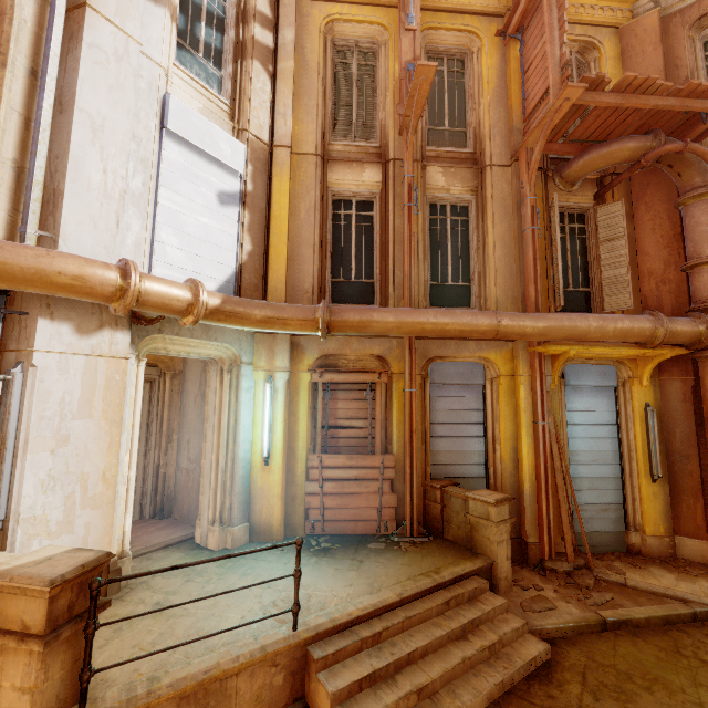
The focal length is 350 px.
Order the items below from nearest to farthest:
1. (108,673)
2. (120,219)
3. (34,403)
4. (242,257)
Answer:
1. (108,673)
2. (34,403)
3. (120,219)
4. (242,257)

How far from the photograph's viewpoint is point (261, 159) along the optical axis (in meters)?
7.35

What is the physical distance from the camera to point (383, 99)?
8.19m

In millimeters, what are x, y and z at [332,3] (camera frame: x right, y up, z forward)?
(-502, 8152, 8242)

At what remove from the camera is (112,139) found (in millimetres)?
4980

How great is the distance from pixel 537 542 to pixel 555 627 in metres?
1.93

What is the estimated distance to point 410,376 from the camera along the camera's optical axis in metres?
7.19

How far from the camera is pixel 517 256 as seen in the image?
7.73 m

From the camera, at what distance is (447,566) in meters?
5.52

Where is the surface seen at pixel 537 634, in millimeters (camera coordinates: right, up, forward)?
(2566, -3930, 4961)

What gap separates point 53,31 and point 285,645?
7986mm

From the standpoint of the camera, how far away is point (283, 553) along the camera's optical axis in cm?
602

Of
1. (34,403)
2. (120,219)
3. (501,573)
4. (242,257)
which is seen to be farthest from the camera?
(242,257)

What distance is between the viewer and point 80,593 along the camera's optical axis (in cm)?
304

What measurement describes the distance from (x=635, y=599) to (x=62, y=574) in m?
7.84

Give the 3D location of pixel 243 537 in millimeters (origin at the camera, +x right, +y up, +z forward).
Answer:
(-1983, -3299, 6379)

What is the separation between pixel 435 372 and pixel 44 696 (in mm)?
6673

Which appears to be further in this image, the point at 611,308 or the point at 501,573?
the point at 611,308

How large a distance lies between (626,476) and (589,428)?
120 centimetres

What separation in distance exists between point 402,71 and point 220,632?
9.94 m

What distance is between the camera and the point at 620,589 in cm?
606

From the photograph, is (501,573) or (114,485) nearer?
(114,485)

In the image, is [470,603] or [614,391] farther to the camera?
[614,391]
